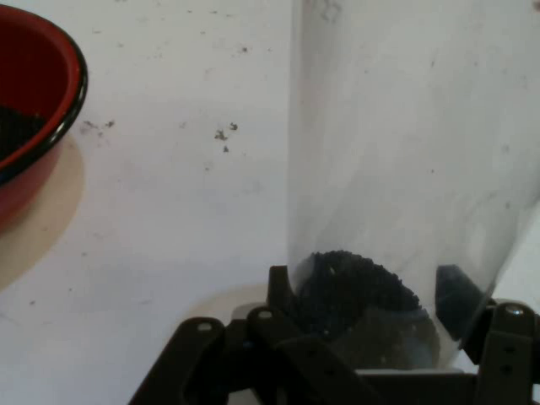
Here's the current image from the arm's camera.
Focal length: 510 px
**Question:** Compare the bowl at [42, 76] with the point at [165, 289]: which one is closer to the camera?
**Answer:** the point at [165, 289]

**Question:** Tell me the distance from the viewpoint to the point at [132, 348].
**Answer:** 0.199m

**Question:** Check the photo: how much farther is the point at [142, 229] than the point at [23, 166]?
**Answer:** 0.058m

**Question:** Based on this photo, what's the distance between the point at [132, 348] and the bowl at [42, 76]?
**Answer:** 0.142m

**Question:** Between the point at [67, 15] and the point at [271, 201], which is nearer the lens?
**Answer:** the point at [271, 201]

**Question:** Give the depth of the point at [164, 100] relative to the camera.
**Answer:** 0.309m

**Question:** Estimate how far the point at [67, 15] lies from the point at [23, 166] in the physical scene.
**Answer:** 0.231m

